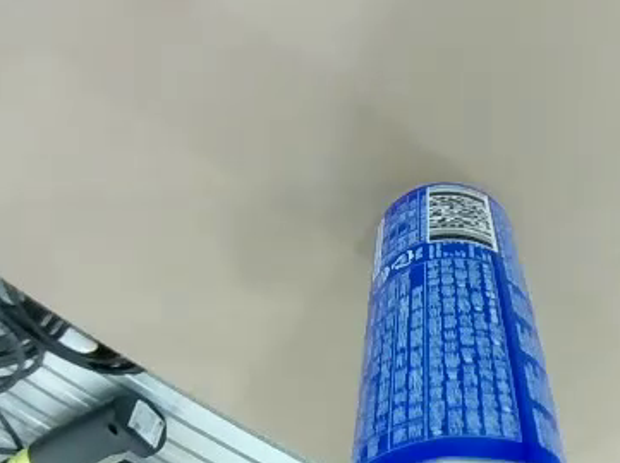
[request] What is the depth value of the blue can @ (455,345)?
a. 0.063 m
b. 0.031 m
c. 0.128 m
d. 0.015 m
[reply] c
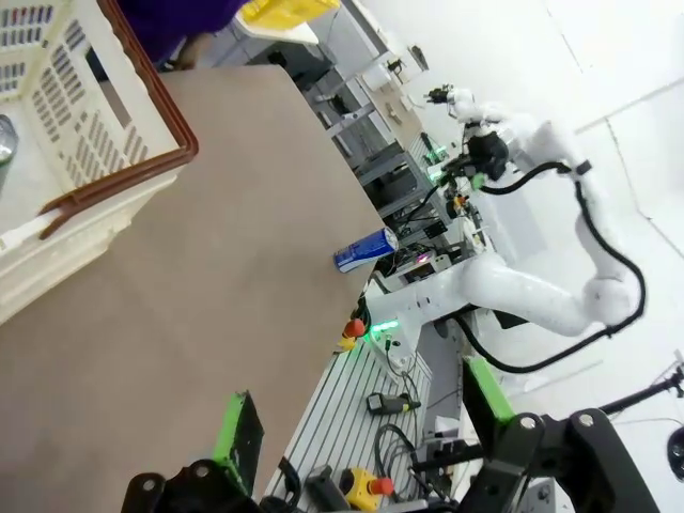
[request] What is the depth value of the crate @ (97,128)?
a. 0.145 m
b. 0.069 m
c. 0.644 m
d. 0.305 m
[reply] d
